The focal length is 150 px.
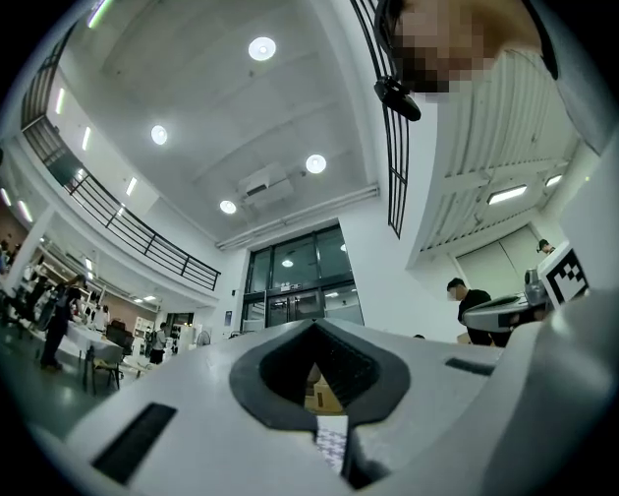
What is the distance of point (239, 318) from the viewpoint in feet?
13.34

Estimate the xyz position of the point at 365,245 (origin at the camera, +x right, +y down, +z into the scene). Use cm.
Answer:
(148.7, -6.4, 383.6)

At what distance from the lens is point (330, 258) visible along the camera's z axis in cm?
437.0

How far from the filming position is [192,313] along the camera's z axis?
4.61m

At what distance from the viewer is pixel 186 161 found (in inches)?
125.85

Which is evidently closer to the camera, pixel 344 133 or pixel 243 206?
pixel 344 133

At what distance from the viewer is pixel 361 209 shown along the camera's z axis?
176.29 inches

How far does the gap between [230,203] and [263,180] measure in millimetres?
1407

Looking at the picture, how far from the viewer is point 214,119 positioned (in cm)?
260.5

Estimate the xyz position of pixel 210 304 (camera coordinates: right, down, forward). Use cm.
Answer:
(-328.2, 189.4, 427.2)

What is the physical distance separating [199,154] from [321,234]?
4.47m

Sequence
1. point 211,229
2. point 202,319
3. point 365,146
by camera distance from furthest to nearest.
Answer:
point 211,229 → point 202,319 → point 365,146

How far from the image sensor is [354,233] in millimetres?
4130

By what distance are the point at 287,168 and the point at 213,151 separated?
7.083ft

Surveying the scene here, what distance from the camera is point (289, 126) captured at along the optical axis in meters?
3.08

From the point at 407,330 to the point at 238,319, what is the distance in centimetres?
443.2

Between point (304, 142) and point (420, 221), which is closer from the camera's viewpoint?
point (420, 221)

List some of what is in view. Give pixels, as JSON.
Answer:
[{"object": "towel", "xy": [330, 444]}]
